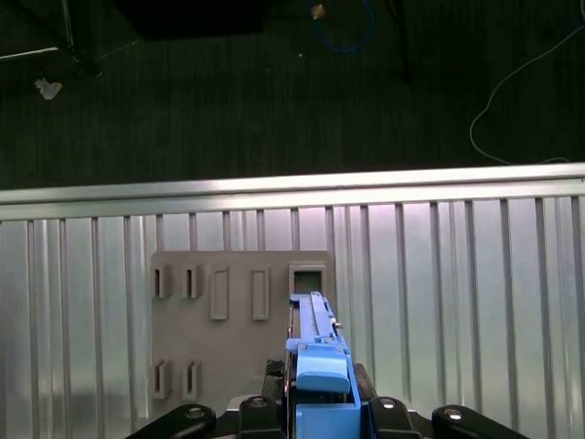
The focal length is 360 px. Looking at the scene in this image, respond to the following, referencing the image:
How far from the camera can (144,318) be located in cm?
42.1

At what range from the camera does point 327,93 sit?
1.249 meters

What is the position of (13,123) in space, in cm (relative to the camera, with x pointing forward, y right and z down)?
(129.2, -101.1, -36.1)

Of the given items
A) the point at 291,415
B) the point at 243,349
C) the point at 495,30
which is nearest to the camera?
the point at 291,415

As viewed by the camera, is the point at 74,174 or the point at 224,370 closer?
the point at 224,370

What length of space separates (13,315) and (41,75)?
1225 mm

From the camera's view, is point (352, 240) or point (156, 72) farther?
point (156, 72)

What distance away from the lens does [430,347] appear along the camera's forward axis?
410 millimetres

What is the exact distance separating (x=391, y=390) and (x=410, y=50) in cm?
118.6

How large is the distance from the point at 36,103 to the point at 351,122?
1133 mm

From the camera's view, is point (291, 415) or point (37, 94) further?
point (37, 94)

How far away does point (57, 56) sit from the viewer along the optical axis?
129.7cm

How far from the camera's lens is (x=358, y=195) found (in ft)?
1.370

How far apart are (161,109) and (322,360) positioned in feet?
4.333

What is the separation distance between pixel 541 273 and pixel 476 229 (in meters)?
0.090

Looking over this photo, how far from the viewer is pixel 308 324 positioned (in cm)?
18.6

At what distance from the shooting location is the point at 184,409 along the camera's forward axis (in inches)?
4.03

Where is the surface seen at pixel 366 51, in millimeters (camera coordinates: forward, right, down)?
(1247, 254, -597)

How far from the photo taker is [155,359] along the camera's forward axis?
0.414 metres

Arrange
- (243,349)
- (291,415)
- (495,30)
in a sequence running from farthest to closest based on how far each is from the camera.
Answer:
(495,30) > (243,349) > (291,415)

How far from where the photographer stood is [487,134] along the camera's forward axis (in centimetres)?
123.3

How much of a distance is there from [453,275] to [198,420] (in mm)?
377

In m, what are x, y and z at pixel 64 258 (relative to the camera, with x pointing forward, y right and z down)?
(0.425, -0.271, 0.041)
